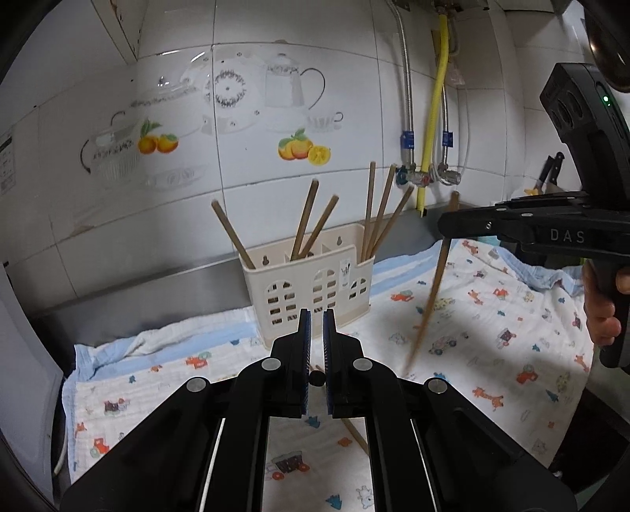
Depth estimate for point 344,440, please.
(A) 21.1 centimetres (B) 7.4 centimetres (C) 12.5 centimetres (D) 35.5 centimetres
A

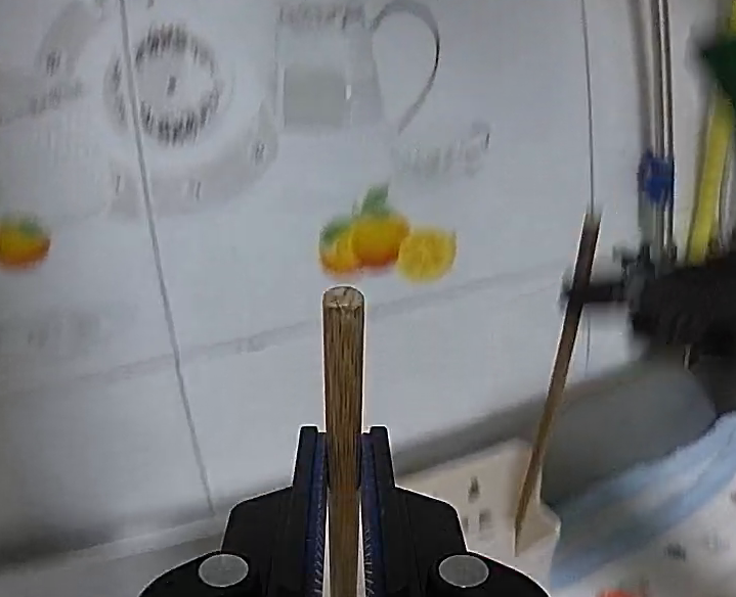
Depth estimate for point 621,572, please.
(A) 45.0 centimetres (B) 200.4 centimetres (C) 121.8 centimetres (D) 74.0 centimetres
A

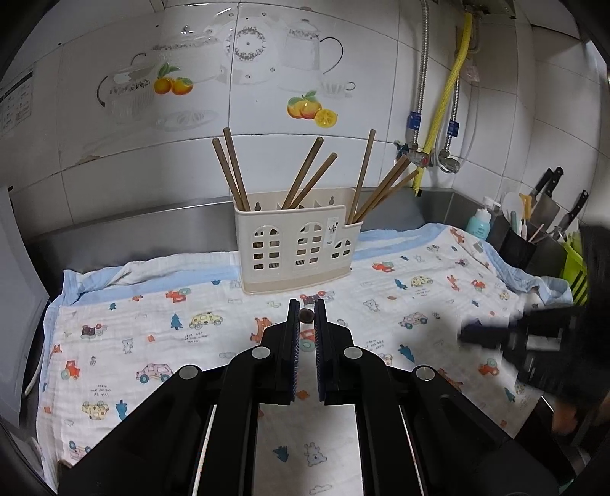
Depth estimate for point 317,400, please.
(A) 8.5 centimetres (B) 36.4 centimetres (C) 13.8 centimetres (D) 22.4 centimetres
D

